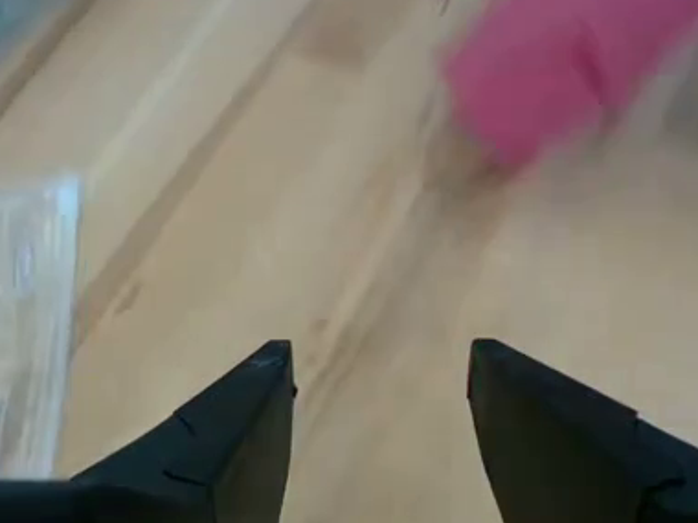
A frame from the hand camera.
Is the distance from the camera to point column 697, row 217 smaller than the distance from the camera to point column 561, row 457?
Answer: No
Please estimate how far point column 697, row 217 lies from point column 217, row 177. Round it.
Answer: Approx. 21 centimeters
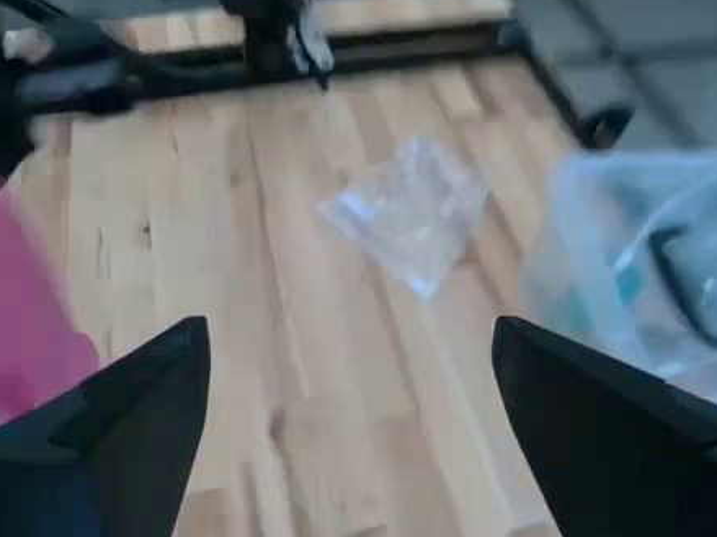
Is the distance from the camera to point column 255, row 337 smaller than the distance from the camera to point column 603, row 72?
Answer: Yes
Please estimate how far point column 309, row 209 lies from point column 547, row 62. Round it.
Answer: Approx. 42 centimeters
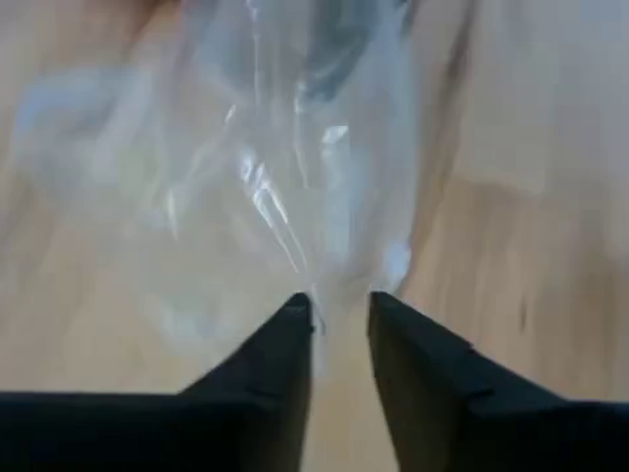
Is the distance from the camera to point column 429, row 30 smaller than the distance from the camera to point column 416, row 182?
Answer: No
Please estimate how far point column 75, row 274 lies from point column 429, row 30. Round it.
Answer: Approx. 23 centimeters
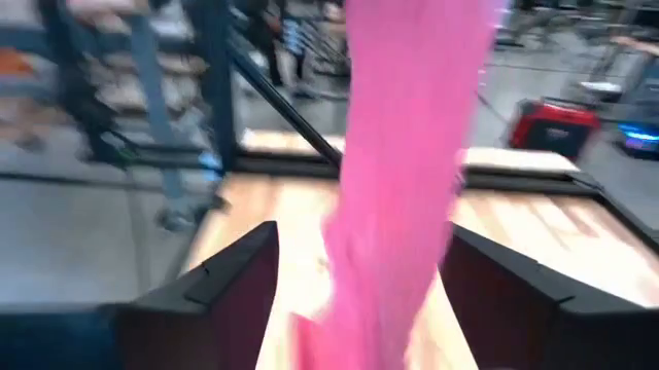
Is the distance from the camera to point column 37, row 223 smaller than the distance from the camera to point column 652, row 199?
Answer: Yes
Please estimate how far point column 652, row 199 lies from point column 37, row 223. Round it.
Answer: Approx. 358 centimeters
